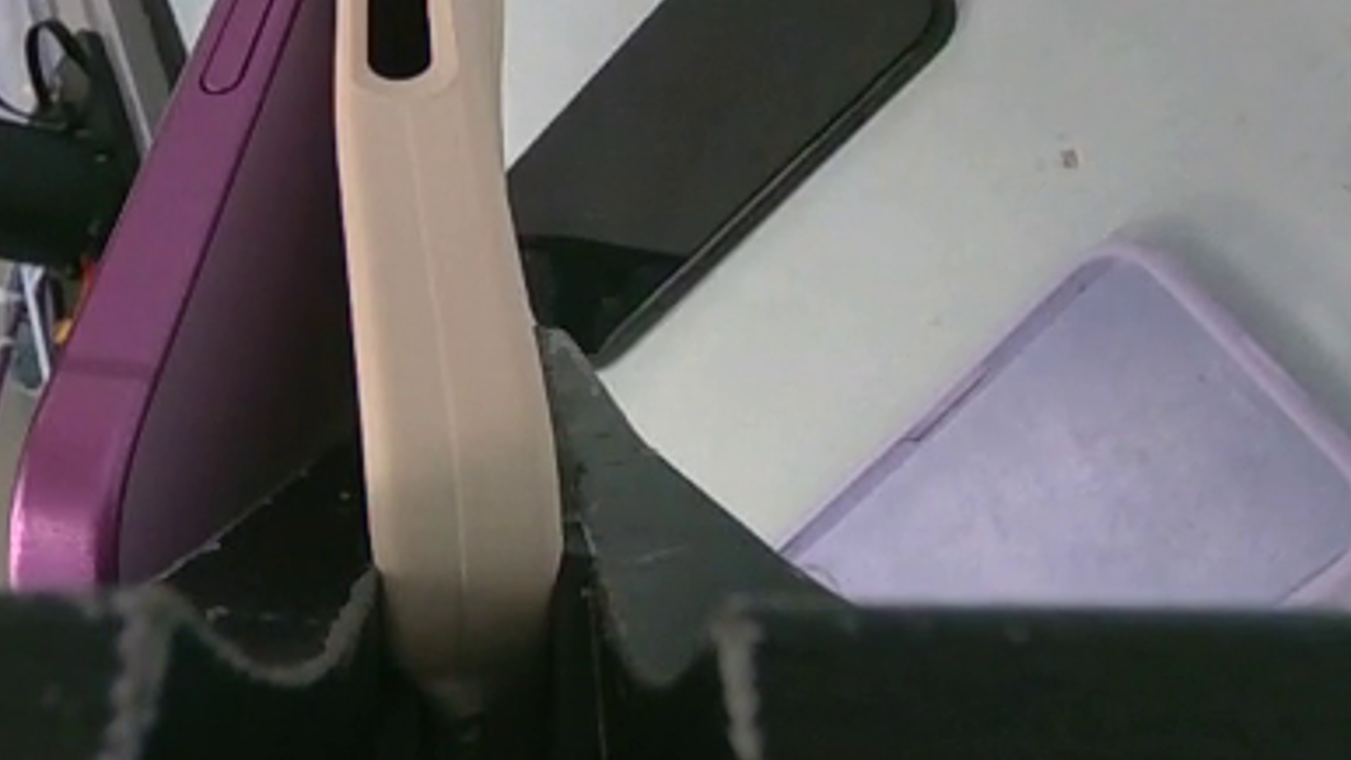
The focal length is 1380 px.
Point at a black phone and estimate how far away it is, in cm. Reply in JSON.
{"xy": [810, 12], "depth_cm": 34.7}
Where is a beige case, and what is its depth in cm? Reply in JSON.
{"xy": [460, 450], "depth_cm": 8.4}
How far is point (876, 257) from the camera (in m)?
0.326
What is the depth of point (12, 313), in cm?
68.9
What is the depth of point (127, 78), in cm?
64.5
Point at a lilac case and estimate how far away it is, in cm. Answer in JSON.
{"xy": [1128, 457], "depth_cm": 27.1}
